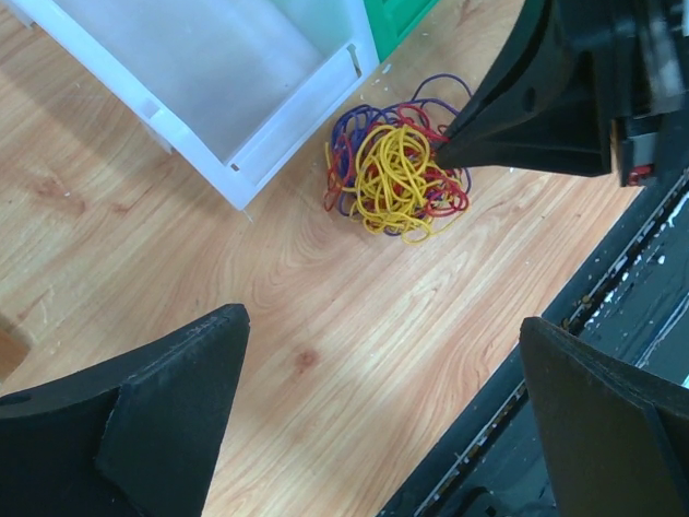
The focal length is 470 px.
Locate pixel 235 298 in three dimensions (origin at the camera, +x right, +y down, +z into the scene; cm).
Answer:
(-6.6, 2.5, 29.5)

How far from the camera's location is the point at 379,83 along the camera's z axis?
0.311 metres

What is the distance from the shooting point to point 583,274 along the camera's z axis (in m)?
0.366

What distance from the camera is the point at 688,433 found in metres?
0.062

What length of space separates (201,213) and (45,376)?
123 mm

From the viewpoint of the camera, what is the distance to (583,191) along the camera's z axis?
1.170 feet

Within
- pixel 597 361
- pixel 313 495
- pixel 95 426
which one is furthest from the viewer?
pixel 313 495

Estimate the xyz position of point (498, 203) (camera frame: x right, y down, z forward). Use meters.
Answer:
(0.113, -0.040, 0.338)

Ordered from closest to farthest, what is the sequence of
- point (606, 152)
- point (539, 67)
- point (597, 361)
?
1. point (597, 361)
2. point (539, 67)
3. point (606, 152)

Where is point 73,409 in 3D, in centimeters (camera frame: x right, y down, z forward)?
(-4.0, 2.2, 7.3)

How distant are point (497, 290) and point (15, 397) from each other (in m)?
0.309

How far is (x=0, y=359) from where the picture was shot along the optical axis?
9.38 inches

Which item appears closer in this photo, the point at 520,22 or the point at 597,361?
the point at 597,361

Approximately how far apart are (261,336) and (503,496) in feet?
0.737

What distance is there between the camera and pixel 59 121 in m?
0.267

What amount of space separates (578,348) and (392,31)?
0.223 metres

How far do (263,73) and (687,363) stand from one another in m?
0.420

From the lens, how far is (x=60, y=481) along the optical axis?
0.227 ft

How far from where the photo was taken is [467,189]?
12.82 inches

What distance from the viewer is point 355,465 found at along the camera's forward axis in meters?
0.321

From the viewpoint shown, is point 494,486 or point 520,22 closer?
point 520,22

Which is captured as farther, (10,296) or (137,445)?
(10,296)

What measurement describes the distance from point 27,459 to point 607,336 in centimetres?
40.4
